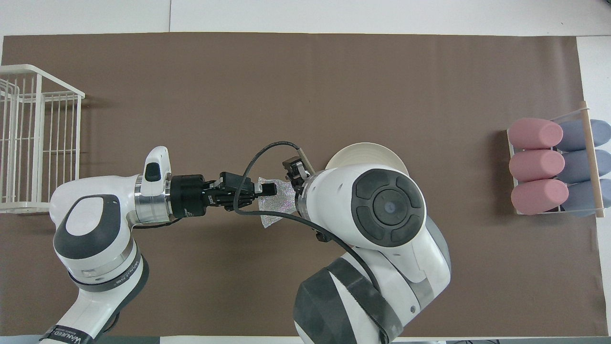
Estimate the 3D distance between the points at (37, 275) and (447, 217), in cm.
104.7
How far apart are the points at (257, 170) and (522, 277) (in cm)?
72.7
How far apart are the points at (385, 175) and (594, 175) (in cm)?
66.1
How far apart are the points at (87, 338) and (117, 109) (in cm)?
60.7
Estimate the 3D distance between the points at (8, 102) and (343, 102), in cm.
81.2
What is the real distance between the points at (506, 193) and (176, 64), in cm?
93.1
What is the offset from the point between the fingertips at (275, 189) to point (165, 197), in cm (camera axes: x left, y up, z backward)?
17.4, -0.9, 6.6
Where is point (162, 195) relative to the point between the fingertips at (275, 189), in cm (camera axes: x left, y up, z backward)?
17.6, -0.5, 7.4
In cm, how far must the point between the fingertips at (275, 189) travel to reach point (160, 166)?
19.9
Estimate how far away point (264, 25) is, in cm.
90.3
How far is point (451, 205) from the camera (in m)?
0.846
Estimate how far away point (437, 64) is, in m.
0.887
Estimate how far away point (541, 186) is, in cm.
71.2
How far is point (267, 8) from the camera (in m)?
0.915
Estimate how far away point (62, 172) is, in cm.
84.7
